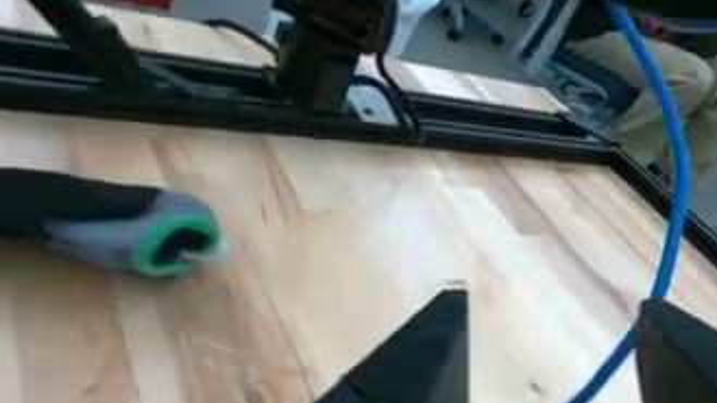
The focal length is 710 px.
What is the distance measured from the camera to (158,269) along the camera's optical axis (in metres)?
0.364

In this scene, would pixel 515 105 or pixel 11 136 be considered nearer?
pixel 11 136

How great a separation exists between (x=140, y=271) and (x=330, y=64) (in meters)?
0.255

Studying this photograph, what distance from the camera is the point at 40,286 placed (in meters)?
0.367

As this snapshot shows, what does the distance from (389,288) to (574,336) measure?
0.136 m

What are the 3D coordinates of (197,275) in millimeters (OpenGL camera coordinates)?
(-85, -41, -407)

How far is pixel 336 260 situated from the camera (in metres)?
0.457

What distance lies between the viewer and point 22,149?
44.9cm

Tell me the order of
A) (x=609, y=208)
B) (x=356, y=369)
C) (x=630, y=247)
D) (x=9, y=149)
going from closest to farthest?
(x=356, y=369) < (x=9, y=149) < (x=630, y=247) < (x=609, y=208)

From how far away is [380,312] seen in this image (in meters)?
0.427

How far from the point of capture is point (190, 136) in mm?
519

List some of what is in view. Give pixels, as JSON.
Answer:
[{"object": "hanging cord", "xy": [678, 184]}]

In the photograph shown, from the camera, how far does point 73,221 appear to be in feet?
1.215

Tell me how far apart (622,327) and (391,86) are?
0.879ft

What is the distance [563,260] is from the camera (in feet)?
1.804

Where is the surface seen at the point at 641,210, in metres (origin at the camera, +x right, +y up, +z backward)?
(0.291, -0.009, -0.687)

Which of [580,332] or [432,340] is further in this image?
[580,332]

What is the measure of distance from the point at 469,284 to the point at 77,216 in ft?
0.794
